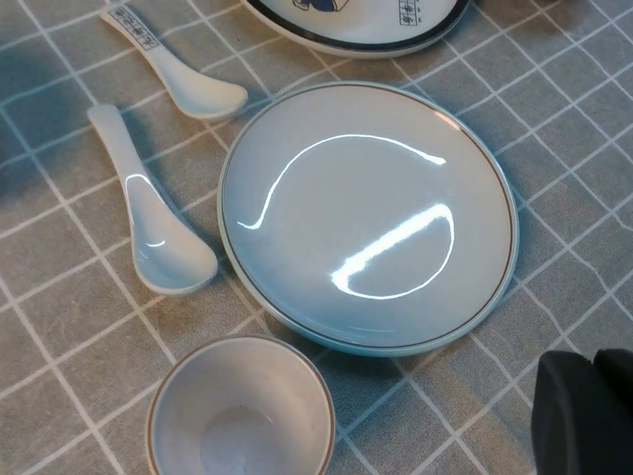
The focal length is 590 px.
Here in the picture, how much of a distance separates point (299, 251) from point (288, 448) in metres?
0.111

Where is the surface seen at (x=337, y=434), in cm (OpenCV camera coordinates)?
(1.1, 10.3, 31.2)

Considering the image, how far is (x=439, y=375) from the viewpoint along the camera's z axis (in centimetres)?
33.3

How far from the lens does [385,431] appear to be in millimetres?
316

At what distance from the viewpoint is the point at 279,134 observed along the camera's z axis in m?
0.372

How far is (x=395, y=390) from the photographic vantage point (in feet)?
1.071

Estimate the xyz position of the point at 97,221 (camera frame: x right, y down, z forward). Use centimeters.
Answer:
(-12.3, -0.9, 34.6)

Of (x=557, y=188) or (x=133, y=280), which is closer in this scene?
(x=133, y=280)

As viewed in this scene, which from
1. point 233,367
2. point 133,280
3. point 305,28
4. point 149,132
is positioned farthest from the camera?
point 305,28

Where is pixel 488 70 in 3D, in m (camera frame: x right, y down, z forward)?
(0.128, -0.125, 0.440)

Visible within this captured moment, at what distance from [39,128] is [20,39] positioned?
6.9cm

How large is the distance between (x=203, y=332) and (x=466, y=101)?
9.65 inches

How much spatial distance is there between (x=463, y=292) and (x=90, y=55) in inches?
10.94

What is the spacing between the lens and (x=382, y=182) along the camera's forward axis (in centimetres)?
37.7

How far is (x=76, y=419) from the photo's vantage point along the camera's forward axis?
300mm

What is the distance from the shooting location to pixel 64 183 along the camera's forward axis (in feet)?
1.160

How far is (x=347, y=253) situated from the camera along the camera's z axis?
1.157 ft

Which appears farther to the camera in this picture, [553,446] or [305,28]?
[305,28]

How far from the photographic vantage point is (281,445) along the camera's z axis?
29.6cm

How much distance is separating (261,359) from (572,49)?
0.363 meters

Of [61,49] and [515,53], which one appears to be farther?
[515,53]

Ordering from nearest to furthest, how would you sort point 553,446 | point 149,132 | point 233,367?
1. point 553,446
2. point 233,367
3. point 149,132

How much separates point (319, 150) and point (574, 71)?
0.731 ft
